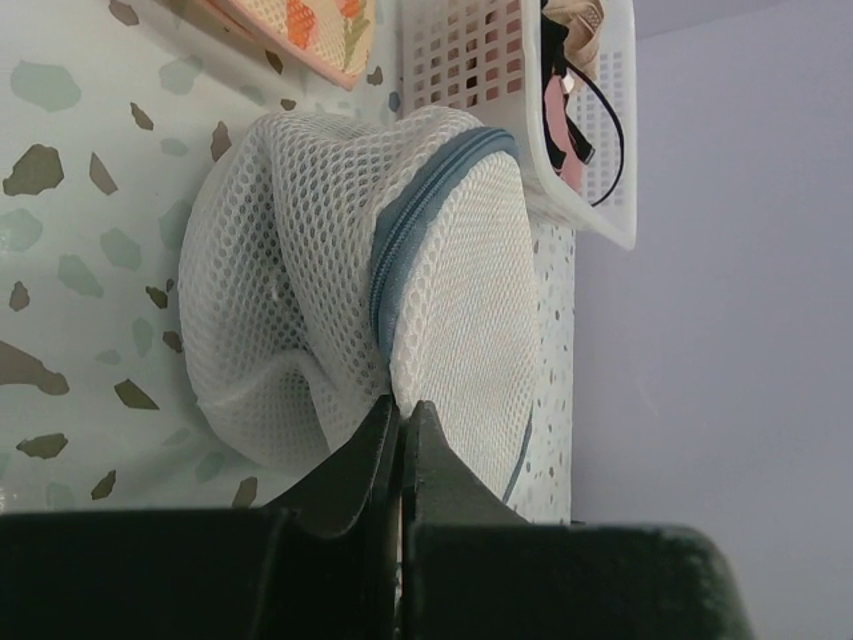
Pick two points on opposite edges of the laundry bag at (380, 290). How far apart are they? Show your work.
Physical size ≈ 13.5 cm
Endpoints: (180, 269), (534, 307)
Apparent size = √((534 - 180)² + (307 - 269)²) = 356 px
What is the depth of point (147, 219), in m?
0.189
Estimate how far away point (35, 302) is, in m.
0.157
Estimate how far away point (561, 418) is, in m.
0.683
